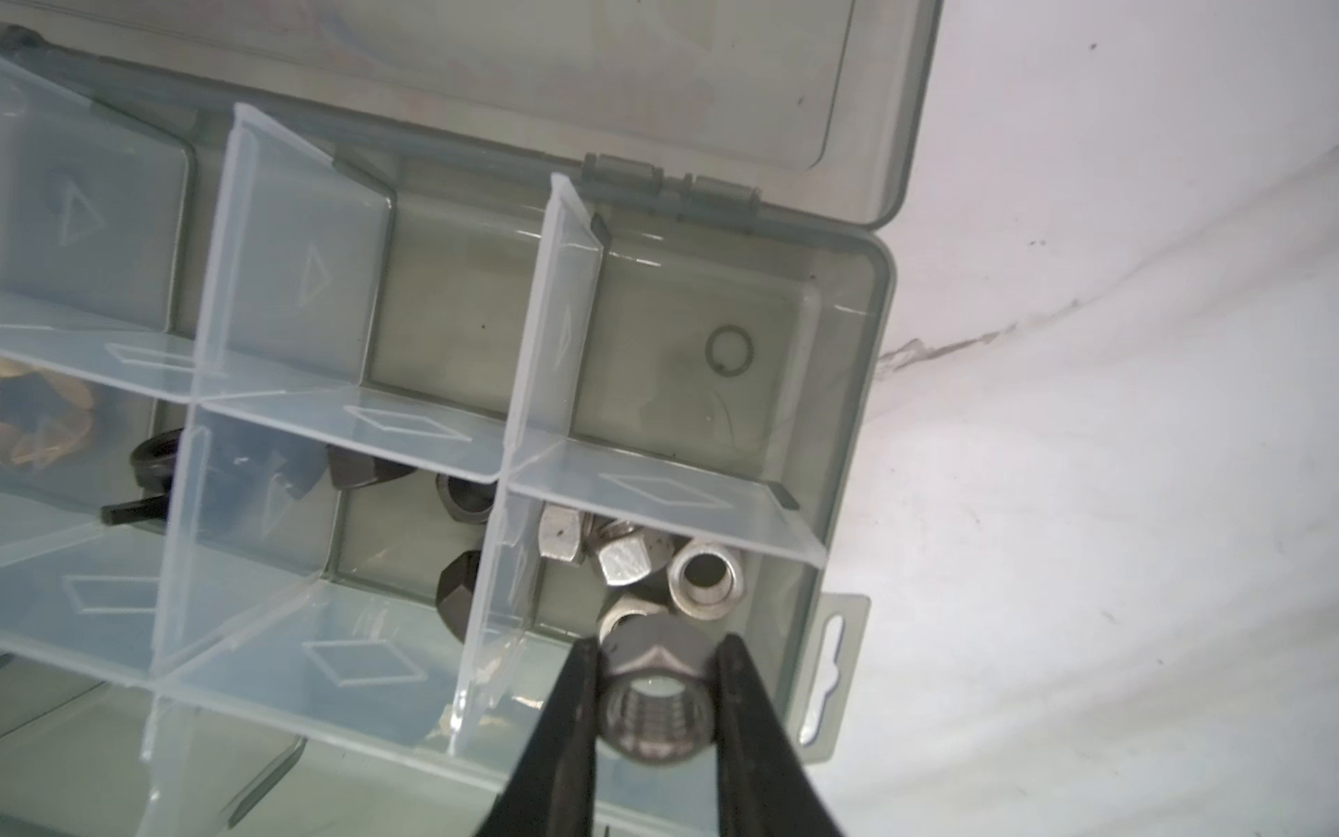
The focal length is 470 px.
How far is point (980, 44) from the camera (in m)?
0.145
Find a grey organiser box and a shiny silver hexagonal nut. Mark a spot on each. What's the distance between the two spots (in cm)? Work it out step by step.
Grey organiser box: pixel (471, 263), depth ≈ 15.6 cm
Shiny silver hexagonal nut: pixel (634, 556), depth ≈ 13.4 cm
Offset in the image plane ≈ 10.0 cm
Depth offset = 15.6 - 13.4 = 2.2 cm
Distance = sqrt(offset in the image plane^2 + depth offset^2) = sqrt(10.0^2 + 2.2^2) = 10.2 cm
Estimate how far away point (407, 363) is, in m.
0.159
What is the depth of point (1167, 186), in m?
0.147
